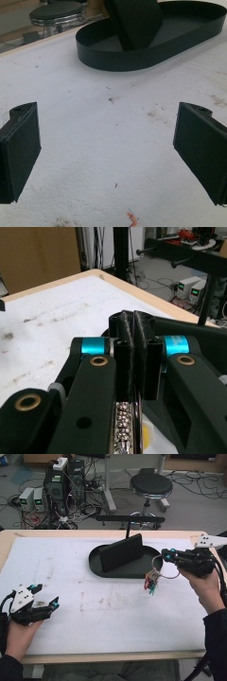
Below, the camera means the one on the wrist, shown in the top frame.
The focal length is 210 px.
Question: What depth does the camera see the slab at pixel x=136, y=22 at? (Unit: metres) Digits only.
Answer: 0.325

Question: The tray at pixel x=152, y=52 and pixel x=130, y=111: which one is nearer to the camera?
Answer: pixel x=130, y=111

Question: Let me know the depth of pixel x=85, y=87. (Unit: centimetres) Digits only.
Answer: 27.0

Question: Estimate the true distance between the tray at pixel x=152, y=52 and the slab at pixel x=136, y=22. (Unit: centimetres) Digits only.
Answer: 7.2

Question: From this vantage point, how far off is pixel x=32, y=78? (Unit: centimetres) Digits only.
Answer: 29.5

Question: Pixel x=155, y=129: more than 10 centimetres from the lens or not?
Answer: yes

